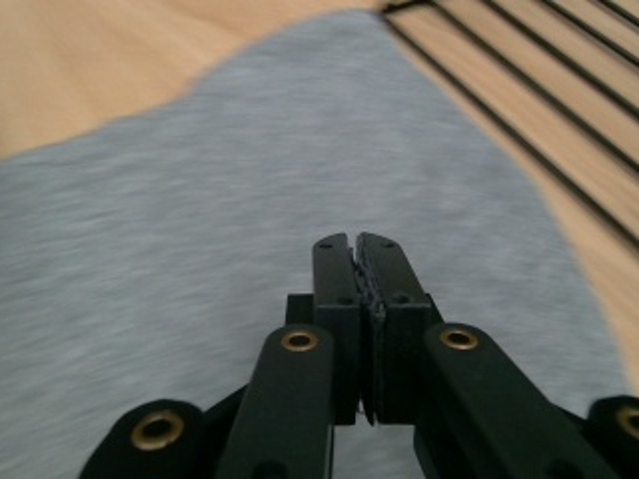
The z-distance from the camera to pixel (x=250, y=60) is 195 millimetres.
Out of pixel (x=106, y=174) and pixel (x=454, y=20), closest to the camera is pixel (x=106, y=174).
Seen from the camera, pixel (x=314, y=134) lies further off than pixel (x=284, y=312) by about 40 millimetres.
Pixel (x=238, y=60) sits 194 millimetres from the camera.
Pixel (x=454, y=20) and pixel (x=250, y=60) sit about 111 millimetres from each other.
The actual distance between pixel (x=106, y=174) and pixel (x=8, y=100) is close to 59 millimetres.
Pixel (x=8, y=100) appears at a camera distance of 171 millimetres.
